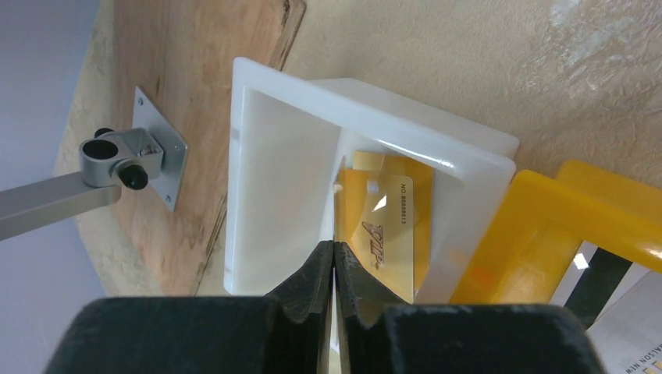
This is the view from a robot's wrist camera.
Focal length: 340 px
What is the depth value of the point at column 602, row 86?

Around 133 millimetres

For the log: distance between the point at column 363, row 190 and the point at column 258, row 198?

Around 68 millimetres

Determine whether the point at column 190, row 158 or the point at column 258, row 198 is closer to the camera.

The point at column 258, row 198

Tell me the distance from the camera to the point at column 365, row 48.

Around 193 millimetres

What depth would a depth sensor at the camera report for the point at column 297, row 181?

Around 202 millimetres

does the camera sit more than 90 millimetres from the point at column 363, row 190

Yes

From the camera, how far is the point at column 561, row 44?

Around 137 millimetres

